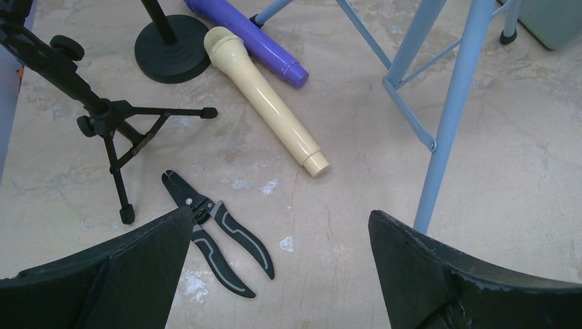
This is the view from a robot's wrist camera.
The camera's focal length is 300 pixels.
<question>If the gripper pushed the tan microphone sideways away from itself, which way would the tan microphone slide, left or right, from the camera's view?
A) right
B) left</question>
<answer>B</answer>
<question>If you faced the camera, which of your ears, right or left, would be farther from the tripod holder at <45, 58>?
A) left
B) right</question>
<answer>A</answer>
